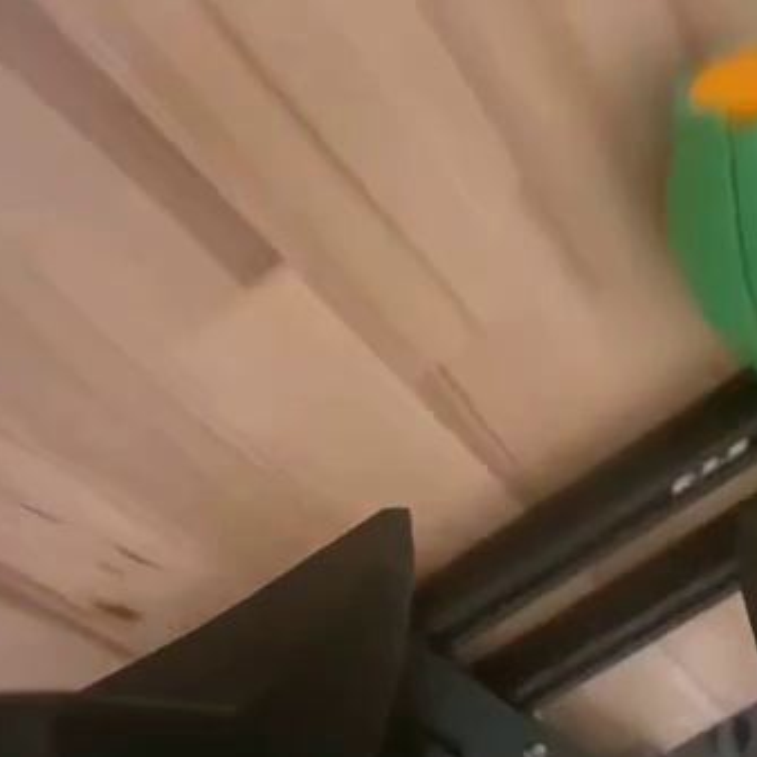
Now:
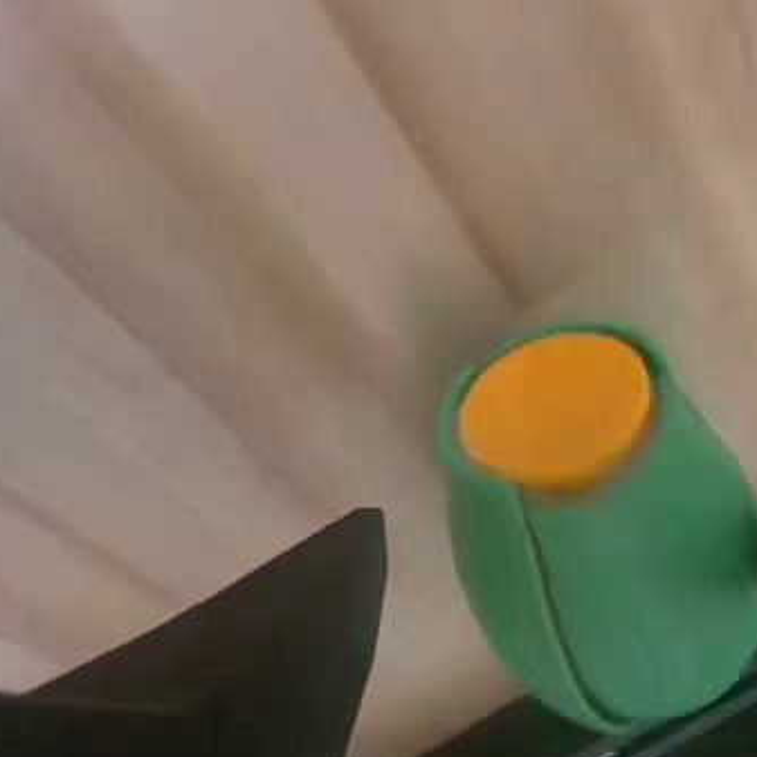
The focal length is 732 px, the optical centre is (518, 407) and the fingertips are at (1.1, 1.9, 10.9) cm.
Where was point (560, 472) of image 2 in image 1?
out of view
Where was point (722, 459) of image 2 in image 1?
out of view
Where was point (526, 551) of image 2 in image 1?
[724, 163]
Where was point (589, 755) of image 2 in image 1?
[728, 443]
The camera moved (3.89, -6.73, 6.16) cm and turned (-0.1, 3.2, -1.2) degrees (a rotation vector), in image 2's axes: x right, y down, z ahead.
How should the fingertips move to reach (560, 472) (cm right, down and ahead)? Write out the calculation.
Match in image 1: out of view, so can't triangulate
Estimated depth ≈ 10.1 cm
Right of the camera = (x - centre x) · depth / focal length = (560 - 518) · 10.1 / 732 = 0.6 cm
Down from the camera = (y - centre y) · depth / focal length = (472 - 407) · 10.1 / 732 = 0.9 cm
Offset = (right, down, depth) - fingertips = (0.6, 0.9, 10.1) - (1.1, 1.9, 10.9) = (-0.5, -1.0, -0.8) cm
Between the fingers? maybe
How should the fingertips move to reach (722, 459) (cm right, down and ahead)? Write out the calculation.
Match in image 1: out of view, so can't triangulate
Estimated depth ≈ 11.1 cm
Right of the camera = (x - centre x) · depth / focal length = (722 - 518) · 11.1 / 732 = 3.1 cm
Down from the camera = (y - centre y) · depth / focal length = (459 - 407) · 11.1 / 732 = 0.8 cm
Offset = (right, down, depth) - fingertips = (3.1, 0.8, 11.1) - (1.1, 1.9, 10.9) = (2.0, -1.1, 0.2) cm
Between the fingers? maybe
